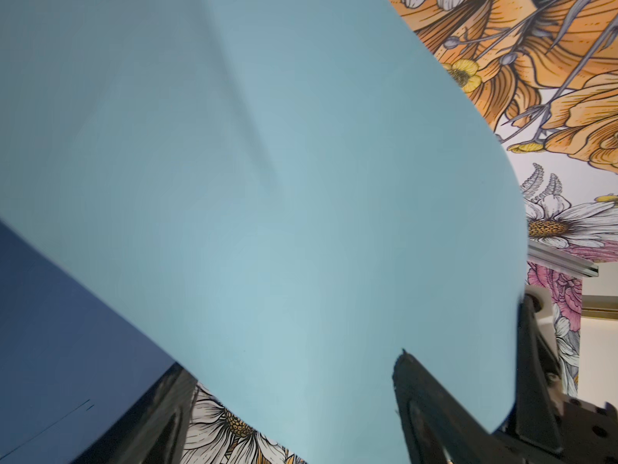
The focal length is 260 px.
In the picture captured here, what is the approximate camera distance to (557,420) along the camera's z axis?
0.17m

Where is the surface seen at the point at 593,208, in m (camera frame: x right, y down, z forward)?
(0.539, -0.042, 0.514)

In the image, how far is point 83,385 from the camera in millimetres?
158

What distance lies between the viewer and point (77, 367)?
0.477ft

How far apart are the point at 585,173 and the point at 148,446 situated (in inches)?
24.56

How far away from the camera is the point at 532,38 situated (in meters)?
0.27

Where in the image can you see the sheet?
[257,201]

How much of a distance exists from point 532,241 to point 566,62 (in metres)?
0.55

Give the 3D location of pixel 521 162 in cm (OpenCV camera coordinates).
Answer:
(35.4, -10.9, 44.5)

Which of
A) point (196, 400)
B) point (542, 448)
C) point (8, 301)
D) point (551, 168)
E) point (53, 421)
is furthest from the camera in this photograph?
point (196, 400)

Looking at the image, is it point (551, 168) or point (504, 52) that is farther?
point (551, 168)

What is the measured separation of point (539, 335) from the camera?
0.17 meters

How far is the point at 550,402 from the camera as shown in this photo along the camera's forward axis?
0.527 feet

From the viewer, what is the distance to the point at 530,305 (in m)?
0.17

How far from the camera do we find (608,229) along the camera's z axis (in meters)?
0.56

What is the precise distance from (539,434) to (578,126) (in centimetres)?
38.0

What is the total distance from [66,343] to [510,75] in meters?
0.46

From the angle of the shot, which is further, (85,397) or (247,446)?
(247,446)
